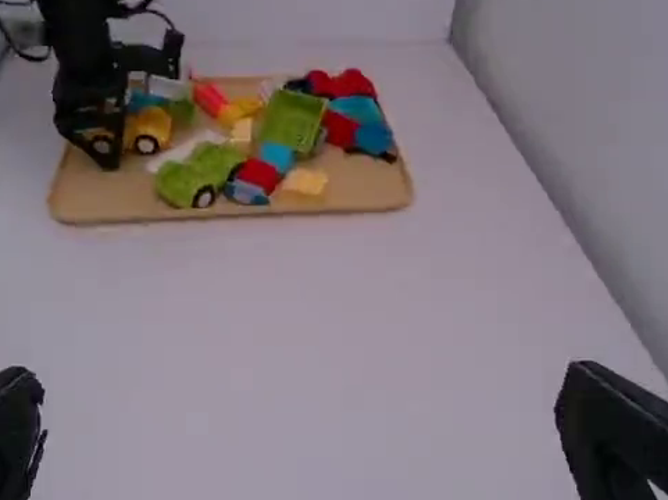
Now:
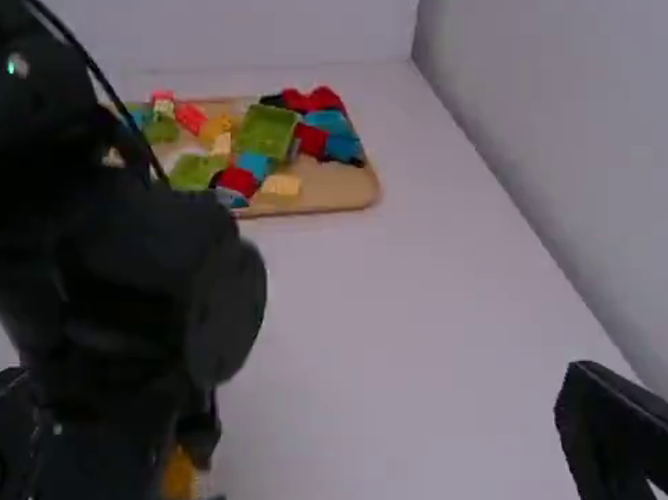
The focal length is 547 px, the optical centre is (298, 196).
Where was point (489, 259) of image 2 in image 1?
[529, 276]
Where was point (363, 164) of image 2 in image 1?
[394, 160]
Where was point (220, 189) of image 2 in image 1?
[238, 183]
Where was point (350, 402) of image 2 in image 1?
[371, 438]
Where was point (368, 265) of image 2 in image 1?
[396, 278]
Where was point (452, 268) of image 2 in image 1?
[487, 285]
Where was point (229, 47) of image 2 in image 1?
[254, 21]
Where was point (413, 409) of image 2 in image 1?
[440, 450]
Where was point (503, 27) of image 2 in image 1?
[559, 13]
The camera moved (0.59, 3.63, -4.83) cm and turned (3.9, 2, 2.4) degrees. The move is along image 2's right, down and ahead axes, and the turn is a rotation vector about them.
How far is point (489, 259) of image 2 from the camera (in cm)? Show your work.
In image 1: (529, 276)
Lens distortion: small
Without the rotation = (529, 276) rotated by (-3.9, -2, -2.4) degrees = (513, 304)
Parallax in y = 304 - 259 = 45 px
Pixels from centre = 304 - 196 = 108 px
Depth = (focal length · move down - pixels from centre · move ahead) / parallax = (547 · 3.63 - 108 · (-4.83)) / 45 = (1985.61 - (-521.64)) / 45 = 2507.25 / 45 = 55.7 cm
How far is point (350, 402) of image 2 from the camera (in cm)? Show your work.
In image 1: (371, 438)
Lens distortion: small
Without the rotation = (371, 438) rotated by (-3.9, -2, -2.4) degrees = (365, 480)
Parallax in y = 480 - 402 = 78 px
Pixels from centre = 480 - 196 = 284 px
Depth = (focal length · move down - pixels from centre · move ahead) / parallax = (547 · 3.63 - 284 · (-4.83)) / 78 = (1985.61 - (-1371.72)) / 78 = 3357.33 / 78 = 43.0 cm
